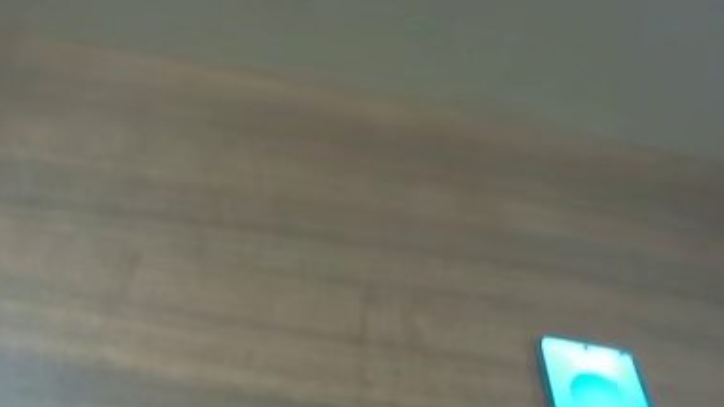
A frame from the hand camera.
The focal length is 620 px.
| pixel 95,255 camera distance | 16 inches |
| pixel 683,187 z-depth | 27 inches |
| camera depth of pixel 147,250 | 17 inches |
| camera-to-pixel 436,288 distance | 19 inches |
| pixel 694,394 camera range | 18 inches |
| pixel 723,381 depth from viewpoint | 19 inches |
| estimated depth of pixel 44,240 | 16 inches |
